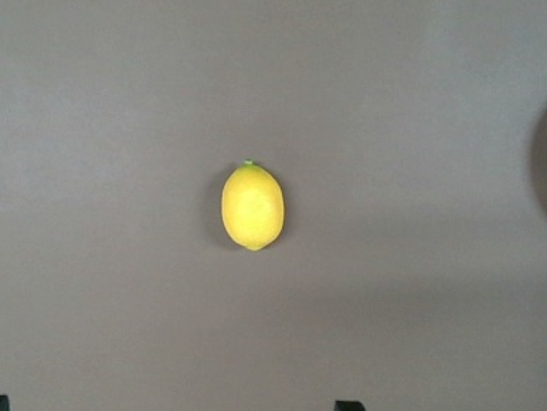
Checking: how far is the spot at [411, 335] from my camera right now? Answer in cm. About 63.5 centimetres from the camera.
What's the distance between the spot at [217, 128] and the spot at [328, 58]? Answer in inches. Straight line: 5.6 inches.
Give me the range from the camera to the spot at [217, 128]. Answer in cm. Approximately 60.1 centimetres.
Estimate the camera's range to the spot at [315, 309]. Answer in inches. Roughly 24.5 inches.
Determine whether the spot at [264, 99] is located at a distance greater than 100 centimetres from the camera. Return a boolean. False
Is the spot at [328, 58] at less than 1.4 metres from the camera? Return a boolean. True
